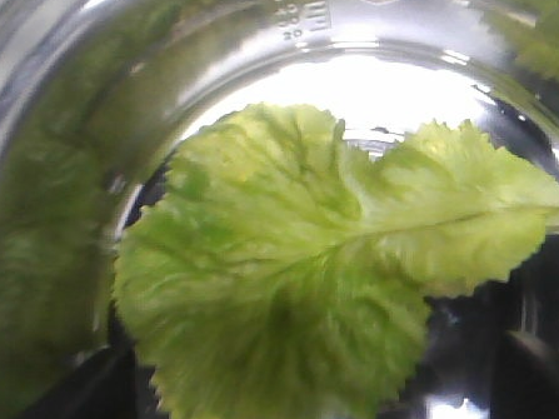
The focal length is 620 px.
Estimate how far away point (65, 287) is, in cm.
21.8
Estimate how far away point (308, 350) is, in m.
0.21
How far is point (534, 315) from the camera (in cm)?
21.0
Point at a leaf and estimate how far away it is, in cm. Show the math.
Pixel: (273, 282)
Edge pixels: (160, 395), (441, 125)
Size in the image = sqrt((441 - 160)^2 + (395 - 125)^2) = 390 px
Physical size ≈ 14.3 cm
Distance = focal length * physical size / size in the image = 620 * 14.3 / 390 = 22.7 cm
